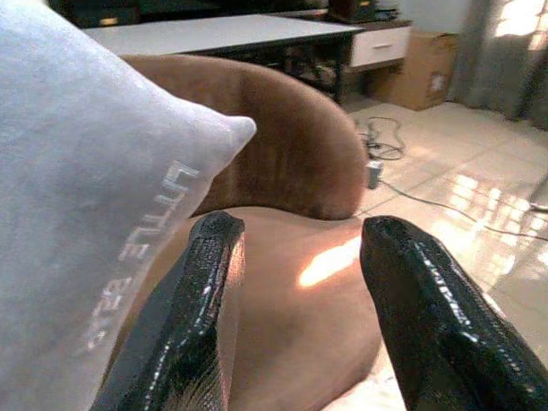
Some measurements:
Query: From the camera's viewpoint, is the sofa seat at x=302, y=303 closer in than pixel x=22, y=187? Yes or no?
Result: No.
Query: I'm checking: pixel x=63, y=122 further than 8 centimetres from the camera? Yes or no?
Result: Yes.
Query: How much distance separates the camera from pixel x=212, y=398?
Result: Pixel x=212, y=398 is at a depth of 6.5 centimetres.
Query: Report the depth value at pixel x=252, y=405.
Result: The estimated depth of pixel x=252, y=405 from the camera is 49.3 centimetres.
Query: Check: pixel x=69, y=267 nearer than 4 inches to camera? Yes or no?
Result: No.
